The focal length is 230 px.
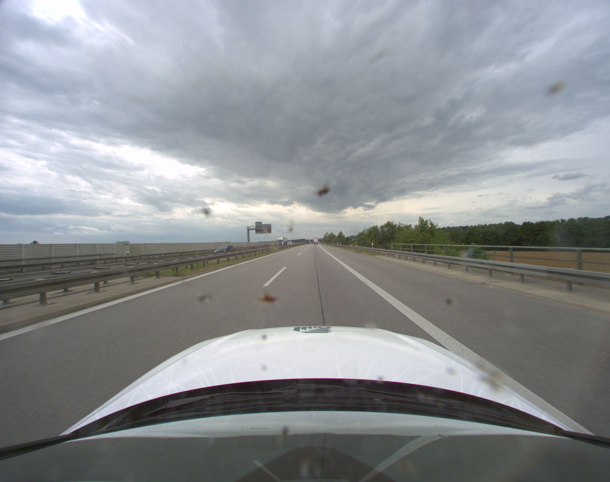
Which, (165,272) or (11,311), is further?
(165,272)

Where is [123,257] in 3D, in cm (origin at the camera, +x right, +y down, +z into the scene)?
(-2094, 193, 2567)

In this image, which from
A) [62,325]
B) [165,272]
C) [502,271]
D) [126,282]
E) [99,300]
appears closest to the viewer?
[62,325]

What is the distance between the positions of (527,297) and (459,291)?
1501 millimetres

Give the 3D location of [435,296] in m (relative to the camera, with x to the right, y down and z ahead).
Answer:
(3.39, 1.50, 6.14)

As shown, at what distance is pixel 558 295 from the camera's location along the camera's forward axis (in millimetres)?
5738

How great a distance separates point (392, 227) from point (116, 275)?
4079 centimetres

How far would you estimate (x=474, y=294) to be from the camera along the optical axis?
20.6 feet

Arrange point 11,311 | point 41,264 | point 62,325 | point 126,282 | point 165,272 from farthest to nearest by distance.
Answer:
point 41,264 → point 165,272 → point 126,282 → point 11,311 → point 62,325

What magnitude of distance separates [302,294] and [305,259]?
12.8 metres

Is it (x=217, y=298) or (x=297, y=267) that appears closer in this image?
(x=217, y=298)

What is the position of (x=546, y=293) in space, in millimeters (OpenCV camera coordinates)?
(6203, 1397, 5964)

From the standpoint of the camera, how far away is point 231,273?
11.2 meters

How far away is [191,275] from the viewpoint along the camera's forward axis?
34.3 ft

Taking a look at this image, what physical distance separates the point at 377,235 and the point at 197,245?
35494mm

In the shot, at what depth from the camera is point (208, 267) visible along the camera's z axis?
42.8ft

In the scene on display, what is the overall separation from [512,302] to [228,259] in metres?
18.5

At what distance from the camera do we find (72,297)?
6.04m

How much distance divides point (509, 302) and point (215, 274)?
10.8 m

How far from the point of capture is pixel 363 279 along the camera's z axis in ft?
29.3

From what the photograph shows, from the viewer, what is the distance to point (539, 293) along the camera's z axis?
19.9ft

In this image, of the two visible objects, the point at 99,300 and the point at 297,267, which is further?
the point at 297,267

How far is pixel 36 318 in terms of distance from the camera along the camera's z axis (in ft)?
14.9
